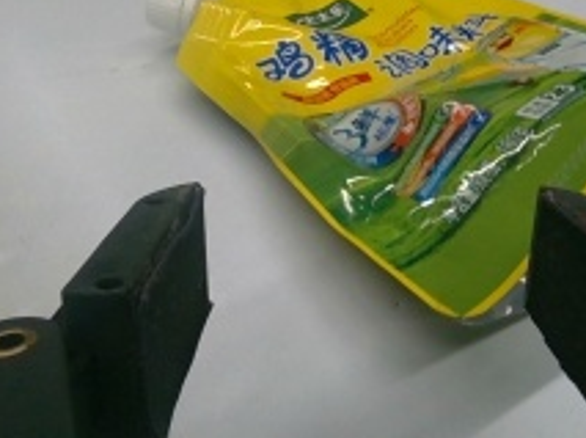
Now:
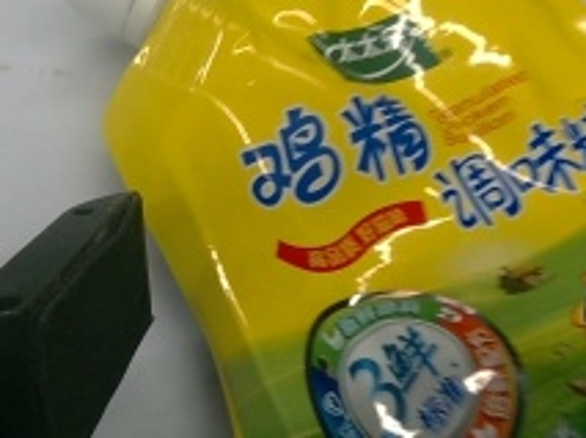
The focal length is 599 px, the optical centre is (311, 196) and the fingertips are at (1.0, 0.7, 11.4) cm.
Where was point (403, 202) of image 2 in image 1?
[355, 74]
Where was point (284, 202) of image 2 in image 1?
[284, 80]
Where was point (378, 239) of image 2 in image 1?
[343, 90]
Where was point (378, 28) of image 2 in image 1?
[327, 8]
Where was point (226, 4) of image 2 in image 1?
[233, 5]
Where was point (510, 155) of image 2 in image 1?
[419, 45]
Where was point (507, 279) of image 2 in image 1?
[419, 82]
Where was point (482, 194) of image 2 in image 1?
[405, 64]
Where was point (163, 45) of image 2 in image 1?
[201, 24]
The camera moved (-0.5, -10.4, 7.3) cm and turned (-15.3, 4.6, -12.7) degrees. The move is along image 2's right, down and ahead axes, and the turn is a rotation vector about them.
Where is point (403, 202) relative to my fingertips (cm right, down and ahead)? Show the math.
Match in image 1: (355, 74)
Lens distortion: small
Corrected for the turn = (355, 74) rotated by (15.3, -4.6, 12.7) degrees = (356, -95)
Disparity in y = -95 - 202 = -297 px
Pixels from centre = -95 - 196 = -291 px
Depth = (focal length * move down - pixels from centre * move ahead) / disparity = (599 * (-10.4) - (-291) * 7.3) / (-297) = (-6229.6 - (-2124.3)) / (-297) = -4105.3 / (-297) = 13.8 cm
Right of the camera = (x - centre x) * depth / focal length = (403 - 311) * 13.8 / 599 = 2.1 cm
Down from the camera = (y - centre y) * depth / focal length = (202 - 196) * 13.8 / 599 = 0.1 cm
Offset = (right, down, depth) - fingertips = (2.1, 0.1, 13.8) - (1.0, 0.7, 11.4) = (1.1, -0.6, 2.4) cm
Between the fingers? no
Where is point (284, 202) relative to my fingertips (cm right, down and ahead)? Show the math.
Match in image 1: (284, 80)
Lens distortion: small
Corrected for the turn = (284, 80) rotated by (15.3, -4.6, 12.7) degrees = (279, -109)
Disparity in y = -109 - 202 = -311 px
Pixels from centre = -109 - 196 = -305 px
Depth = (focal length * move down - pixels from centre * move ahead) / disparity = (599 * (-10.4) - (-305) * 7.3) / (-311) = (-6229.6 - (-2226.5)) / (-311) = -4003.1 / (-311) = 12.9 cm
Right of the camera = (x - centre x) * depth / focal length = (284 - 311) * 12.9 / 599 = -0.6 cm
Down from the camera = (y - centre y) * depth / focal length = (202 - 196) * 12.9 / 599 = 0.1 cm
Offset = (right, down, depth) - fingertips = (-0.6, 0.1, 12.9) - (1.0, 0.7, 11.4) = (-1.6, -0.6, 1.5) cm
Between the fingers? no
